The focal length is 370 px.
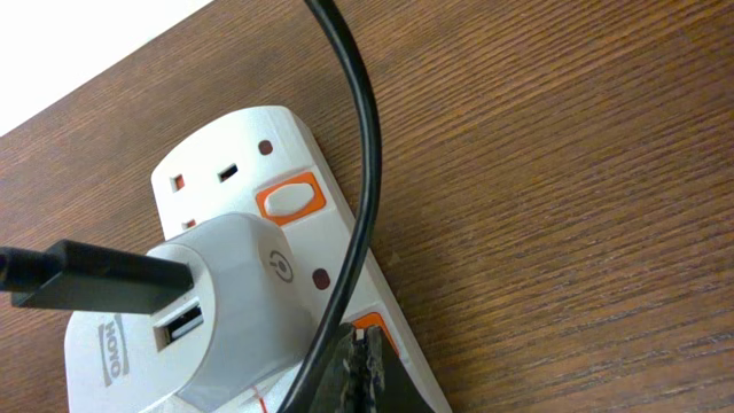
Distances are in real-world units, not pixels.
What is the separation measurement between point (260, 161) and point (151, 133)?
0.10 metres

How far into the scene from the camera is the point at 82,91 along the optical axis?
0.827 feet

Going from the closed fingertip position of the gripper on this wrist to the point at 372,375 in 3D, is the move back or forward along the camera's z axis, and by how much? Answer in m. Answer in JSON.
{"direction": "back", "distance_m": 0.028}

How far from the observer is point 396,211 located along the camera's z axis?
0.15 meters

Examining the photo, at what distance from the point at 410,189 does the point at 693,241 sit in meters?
0.09

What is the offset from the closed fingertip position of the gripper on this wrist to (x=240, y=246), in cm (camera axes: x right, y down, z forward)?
(-3.4, -2.4, 0.9)

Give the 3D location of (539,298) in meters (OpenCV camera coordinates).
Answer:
(0.058, 0.031, 0.123)

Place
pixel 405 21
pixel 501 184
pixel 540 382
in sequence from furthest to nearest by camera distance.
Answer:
1. pixel 405 21
2. pixel 501 184
3. pixel 540 382

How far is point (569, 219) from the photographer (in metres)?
0.13

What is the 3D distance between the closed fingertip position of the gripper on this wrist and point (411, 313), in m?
0.04

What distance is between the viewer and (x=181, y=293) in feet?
0.32

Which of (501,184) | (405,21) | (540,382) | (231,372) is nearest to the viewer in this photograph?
(231,372)

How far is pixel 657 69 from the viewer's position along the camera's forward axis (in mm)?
131

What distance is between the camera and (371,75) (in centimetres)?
17.3

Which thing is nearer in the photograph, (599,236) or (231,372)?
(231,372)

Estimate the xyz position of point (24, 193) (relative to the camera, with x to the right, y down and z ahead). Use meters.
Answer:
(-0.224, -0.009, 0.243)

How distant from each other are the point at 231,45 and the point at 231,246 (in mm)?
156

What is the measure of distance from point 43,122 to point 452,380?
0.31 meters

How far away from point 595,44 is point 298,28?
140mm

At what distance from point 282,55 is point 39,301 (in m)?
0.16

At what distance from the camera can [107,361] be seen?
10.0 centimetres

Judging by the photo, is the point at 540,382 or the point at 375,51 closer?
the point at 540,382

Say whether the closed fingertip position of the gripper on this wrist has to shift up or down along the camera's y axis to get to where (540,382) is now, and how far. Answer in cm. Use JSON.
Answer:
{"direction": "down", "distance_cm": 2.1}

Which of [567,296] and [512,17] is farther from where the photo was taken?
[512,17]

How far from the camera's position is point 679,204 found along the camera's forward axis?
4.62 inches

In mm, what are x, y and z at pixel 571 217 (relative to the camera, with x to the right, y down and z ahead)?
(71, 4, 127)

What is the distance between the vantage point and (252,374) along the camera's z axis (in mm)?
95
